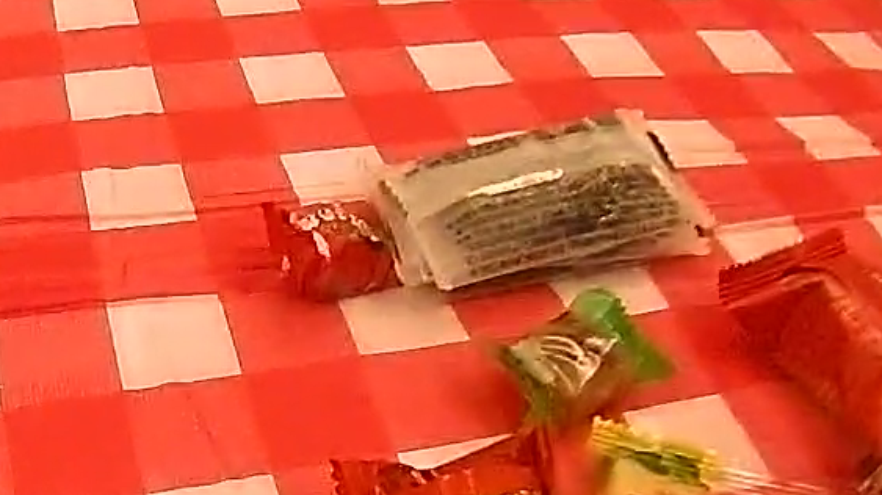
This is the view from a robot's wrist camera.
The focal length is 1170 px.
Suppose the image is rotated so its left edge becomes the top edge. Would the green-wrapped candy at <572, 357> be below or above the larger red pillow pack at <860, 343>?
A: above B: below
A
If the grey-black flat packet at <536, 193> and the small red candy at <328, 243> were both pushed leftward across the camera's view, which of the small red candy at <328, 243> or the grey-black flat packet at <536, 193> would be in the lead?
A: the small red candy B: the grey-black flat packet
A
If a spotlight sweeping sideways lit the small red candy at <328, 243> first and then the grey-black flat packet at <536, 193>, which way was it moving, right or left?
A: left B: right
B
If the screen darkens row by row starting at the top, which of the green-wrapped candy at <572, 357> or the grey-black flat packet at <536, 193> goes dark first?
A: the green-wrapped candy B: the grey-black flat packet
B
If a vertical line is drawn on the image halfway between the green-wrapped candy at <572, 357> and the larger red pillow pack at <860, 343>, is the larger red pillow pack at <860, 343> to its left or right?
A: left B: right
B
